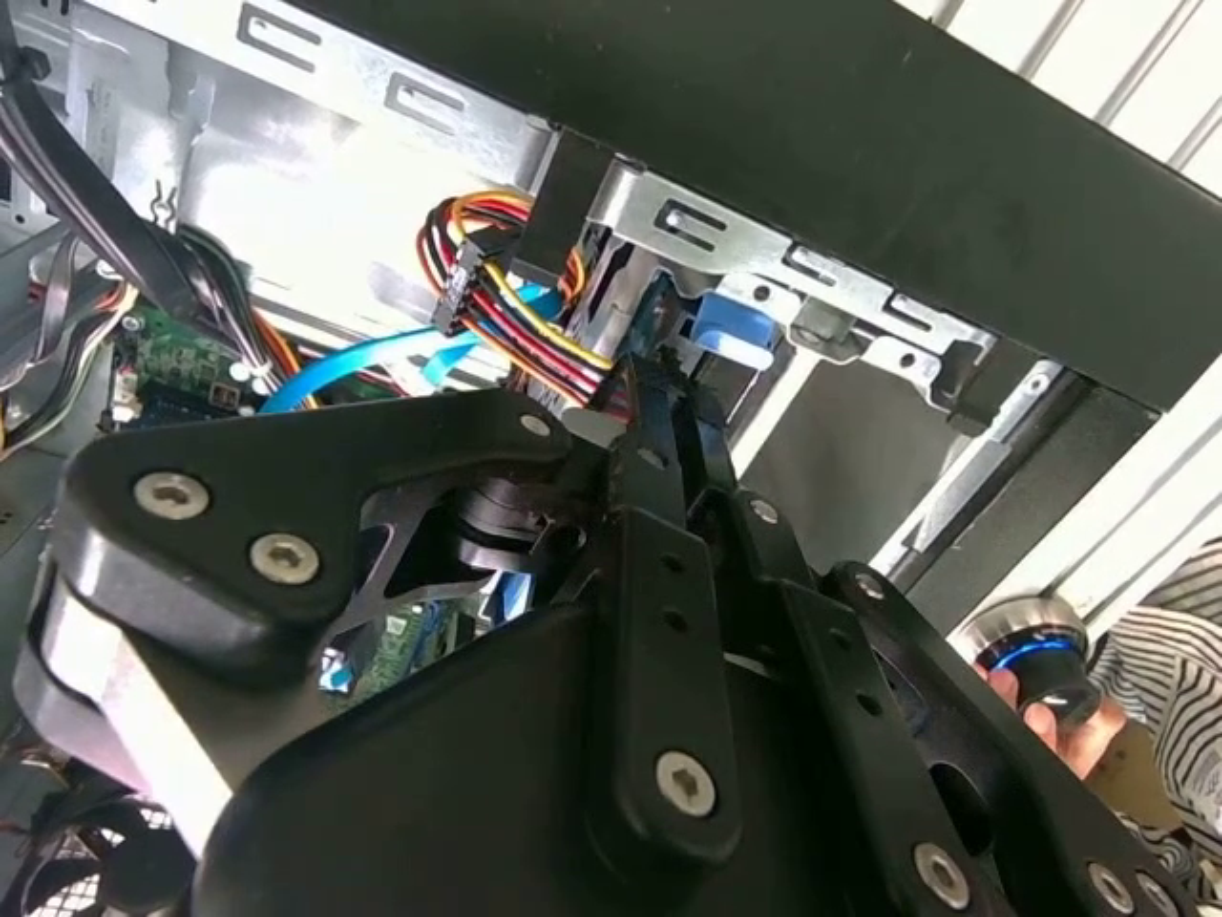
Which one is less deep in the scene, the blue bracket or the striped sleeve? The blue bracket
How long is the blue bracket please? Around 1.7 centimeters
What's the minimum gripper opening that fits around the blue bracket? Around 1.1 centimeters
